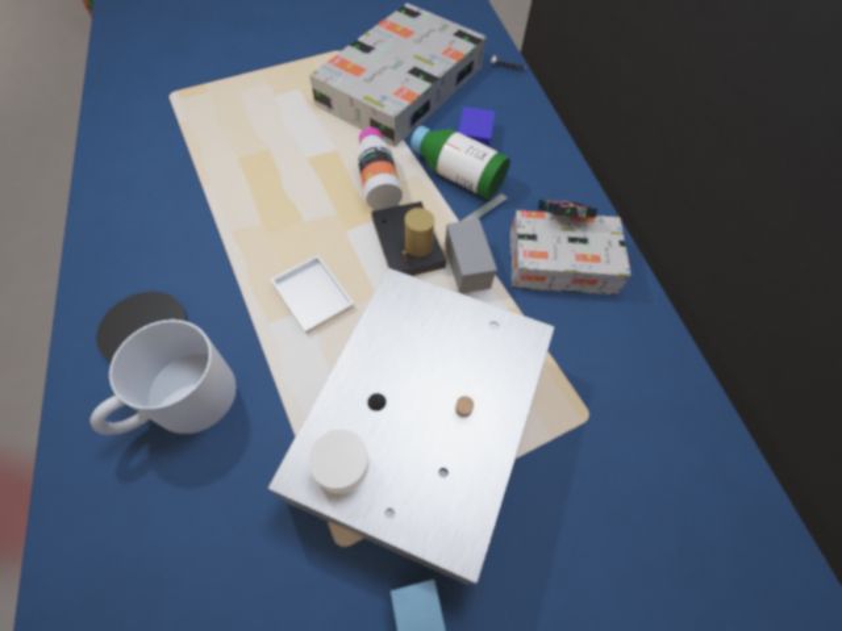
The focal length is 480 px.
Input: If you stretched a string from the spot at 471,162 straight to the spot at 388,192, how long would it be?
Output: Approximately 0.103m
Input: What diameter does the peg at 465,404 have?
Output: Approximately 0.016m
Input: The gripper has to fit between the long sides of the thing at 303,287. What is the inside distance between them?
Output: Approximately 0.053m
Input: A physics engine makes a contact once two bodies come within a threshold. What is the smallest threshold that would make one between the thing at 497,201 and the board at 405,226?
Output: Approximately 0.032m
